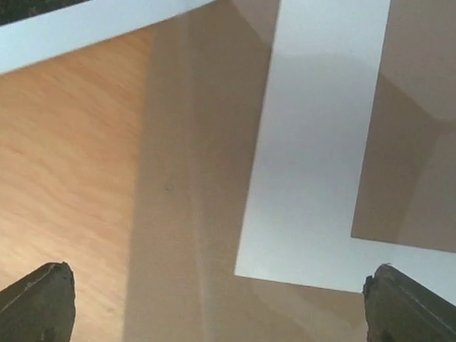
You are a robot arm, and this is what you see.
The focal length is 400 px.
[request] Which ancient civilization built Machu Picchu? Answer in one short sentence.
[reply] The Inca built Machu Picchu.
[request] For alignment with the point at pixel <200, 209>, what lateral step should the arm take (cm)? Roughly is fine. Number only. Use signs: + is right.
[reply] -1
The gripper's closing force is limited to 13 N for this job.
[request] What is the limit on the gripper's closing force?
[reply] The closing force is limited to 13 N.
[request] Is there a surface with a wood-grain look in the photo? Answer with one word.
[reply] Yes
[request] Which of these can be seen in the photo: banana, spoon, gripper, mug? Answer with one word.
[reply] Gripper
[request] How far ahead of the fingertips is the point at pixel <200, 209>, measured along the gripper's pointing direction (cm)? Roughly is fine. Number only.
[reply] 8
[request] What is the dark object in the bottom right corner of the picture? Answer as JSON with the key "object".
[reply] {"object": "gripper finger"}
